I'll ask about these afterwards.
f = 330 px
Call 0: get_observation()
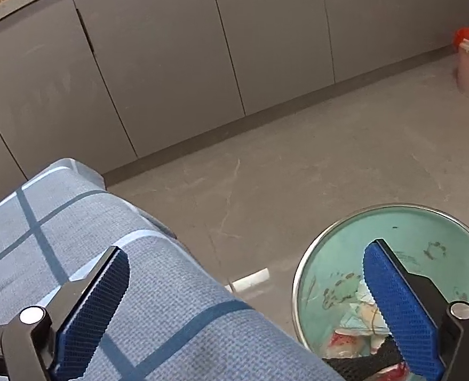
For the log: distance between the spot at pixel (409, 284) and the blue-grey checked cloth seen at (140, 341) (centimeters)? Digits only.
16.6

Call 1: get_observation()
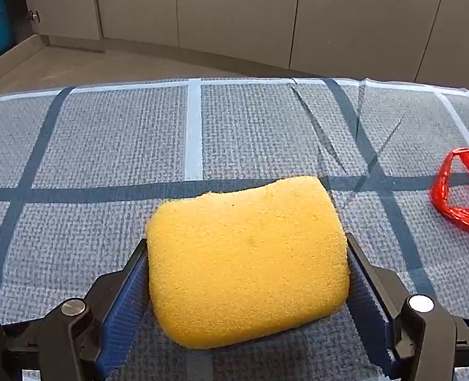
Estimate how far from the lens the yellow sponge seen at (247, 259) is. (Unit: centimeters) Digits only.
10.4

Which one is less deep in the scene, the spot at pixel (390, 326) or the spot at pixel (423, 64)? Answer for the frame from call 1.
spot at pixel (390, 326)

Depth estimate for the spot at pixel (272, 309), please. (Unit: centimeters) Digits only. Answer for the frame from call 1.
9.6

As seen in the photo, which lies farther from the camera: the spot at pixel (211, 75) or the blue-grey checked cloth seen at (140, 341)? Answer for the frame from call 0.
spot at pixel (211, 75)

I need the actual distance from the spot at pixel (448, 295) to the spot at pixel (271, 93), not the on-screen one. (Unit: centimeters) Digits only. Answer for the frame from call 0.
99.9

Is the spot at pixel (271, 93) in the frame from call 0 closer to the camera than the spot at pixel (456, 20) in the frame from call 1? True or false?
false

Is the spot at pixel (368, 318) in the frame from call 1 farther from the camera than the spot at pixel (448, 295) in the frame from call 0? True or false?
false

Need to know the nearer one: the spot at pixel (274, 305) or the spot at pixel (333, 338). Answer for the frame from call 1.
spot at pixel (274, 305)

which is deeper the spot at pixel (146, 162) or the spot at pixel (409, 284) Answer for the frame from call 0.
spot at pixel (146, 162)

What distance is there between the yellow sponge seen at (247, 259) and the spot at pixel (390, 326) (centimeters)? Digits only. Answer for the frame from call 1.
4.9

